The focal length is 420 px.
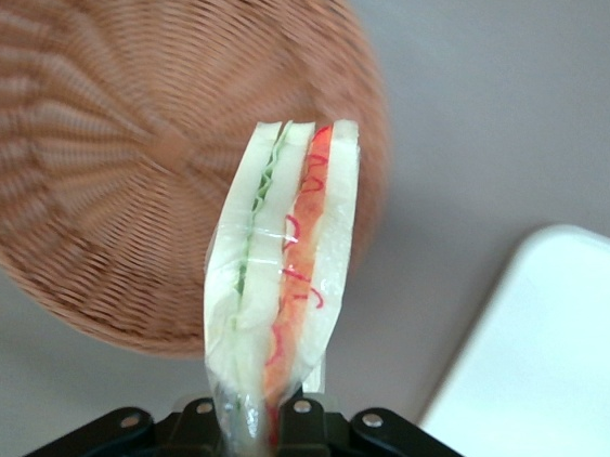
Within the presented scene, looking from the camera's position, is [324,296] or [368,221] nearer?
[324,296]

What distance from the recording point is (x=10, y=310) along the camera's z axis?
1.210ft

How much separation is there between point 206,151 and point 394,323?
0.665ft

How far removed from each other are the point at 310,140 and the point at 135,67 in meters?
0.184

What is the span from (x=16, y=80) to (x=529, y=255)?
0.392 m

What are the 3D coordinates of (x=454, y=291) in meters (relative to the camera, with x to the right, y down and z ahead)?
(0.119, 0.051, 0.335)

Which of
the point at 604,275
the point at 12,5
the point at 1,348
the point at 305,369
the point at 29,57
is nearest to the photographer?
the point at 305,369

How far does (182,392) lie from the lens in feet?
1.252

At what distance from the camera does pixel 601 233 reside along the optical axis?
315mm

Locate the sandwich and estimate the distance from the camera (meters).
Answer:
(283, 287), 0.131 meters

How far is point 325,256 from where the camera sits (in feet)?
0.453

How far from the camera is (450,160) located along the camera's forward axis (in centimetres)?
30.7

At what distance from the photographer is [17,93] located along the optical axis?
0.965ft

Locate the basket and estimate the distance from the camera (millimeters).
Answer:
(78, 157), 313 millimeters

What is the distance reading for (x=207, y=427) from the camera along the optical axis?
0.349 feet

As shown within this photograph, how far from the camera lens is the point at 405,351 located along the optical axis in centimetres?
35.3

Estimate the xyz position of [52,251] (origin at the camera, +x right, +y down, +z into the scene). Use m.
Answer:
(-0.193, 0.018, 0.316)

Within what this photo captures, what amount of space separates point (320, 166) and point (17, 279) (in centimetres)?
26.0

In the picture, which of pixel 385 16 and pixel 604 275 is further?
pixel 604 275
